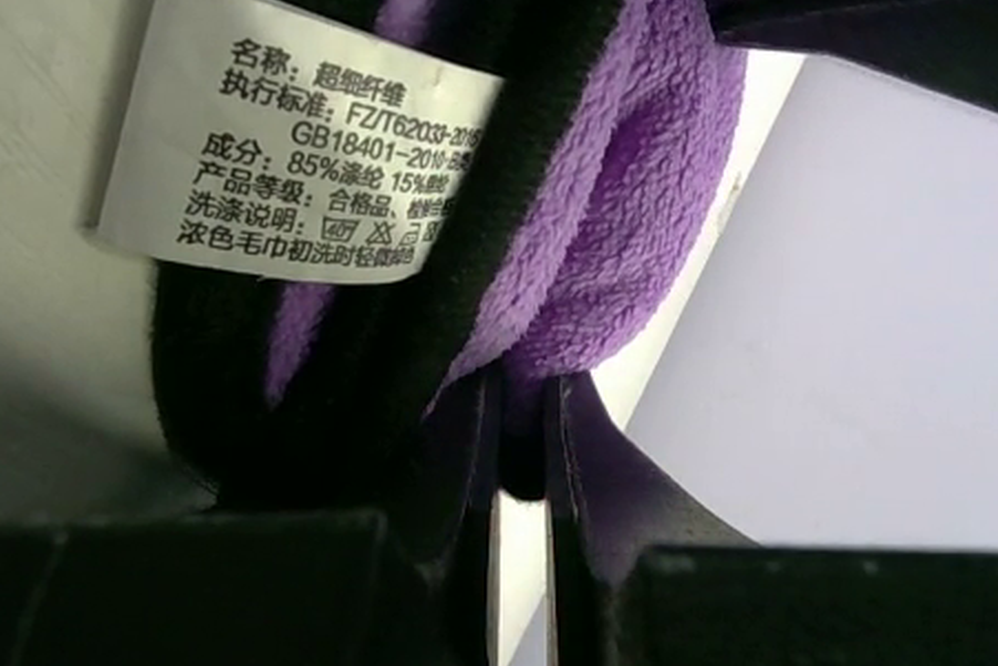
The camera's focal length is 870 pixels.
How much jaw opening does the white tag require (cm)? Leave out the unit.
2.1
